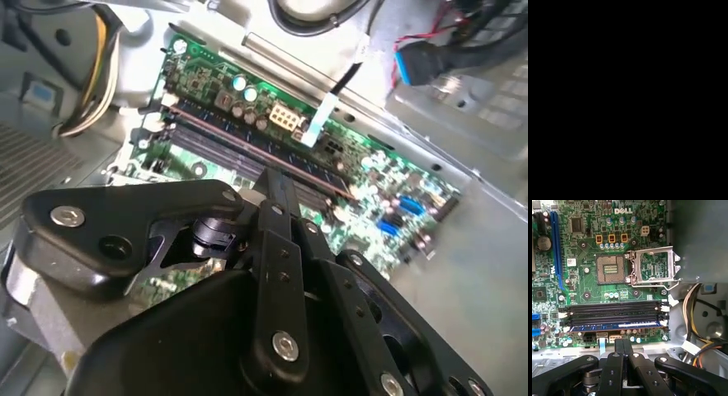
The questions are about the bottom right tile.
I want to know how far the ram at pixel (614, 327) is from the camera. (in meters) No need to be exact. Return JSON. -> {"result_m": 0.23}
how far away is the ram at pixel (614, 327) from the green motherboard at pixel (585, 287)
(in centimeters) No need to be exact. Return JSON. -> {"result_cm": 7}
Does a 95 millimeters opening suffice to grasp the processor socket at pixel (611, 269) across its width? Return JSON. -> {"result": true}
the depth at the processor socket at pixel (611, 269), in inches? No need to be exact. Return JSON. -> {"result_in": 10}
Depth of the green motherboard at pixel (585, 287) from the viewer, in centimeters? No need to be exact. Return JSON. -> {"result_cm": 25}
